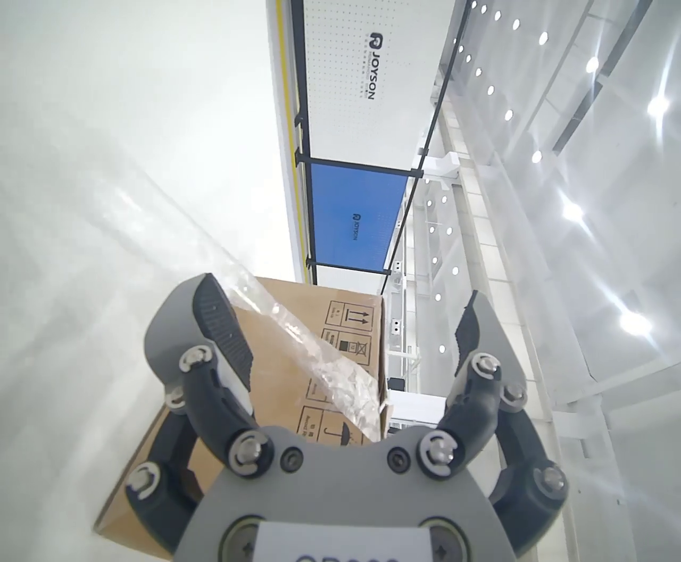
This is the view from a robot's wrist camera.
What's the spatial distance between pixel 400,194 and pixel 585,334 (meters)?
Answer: 6.97 metres.
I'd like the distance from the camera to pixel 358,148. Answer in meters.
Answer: 2.17 metres.
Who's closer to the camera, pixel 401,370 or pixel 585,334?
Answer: Pixel 585,334.
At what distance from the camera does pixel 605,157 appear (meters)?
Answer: 5.48 metres.
